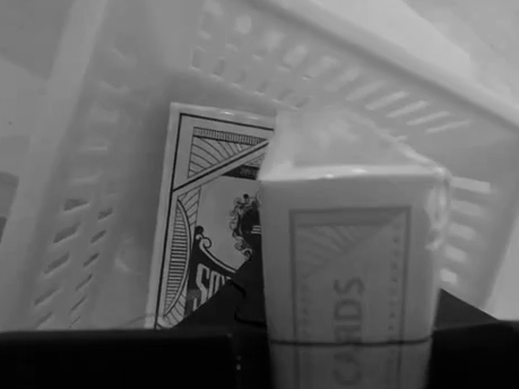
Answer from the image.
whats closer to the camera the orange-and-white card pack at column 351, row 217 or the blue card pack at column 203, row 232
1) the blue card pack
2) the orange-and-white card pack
2
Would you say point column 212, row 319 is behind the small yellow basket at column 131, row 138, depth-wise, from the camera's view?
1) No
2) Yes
1
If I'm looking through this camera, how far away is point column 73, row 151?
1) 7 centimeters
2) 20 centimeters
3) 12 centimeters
1
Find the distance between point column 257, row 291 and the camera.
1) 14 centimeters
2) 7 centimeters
2
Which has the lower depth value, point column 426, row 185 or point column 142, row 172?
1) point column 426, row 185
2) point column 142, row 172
1
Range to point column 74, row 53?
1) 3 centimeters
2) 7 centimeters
2
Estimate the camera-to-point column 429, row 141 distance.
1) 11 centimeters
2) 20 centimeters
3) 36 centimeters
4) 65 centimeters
1
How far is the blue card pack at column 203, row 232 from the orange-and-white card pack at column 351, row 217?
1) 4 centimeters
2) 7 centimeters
2
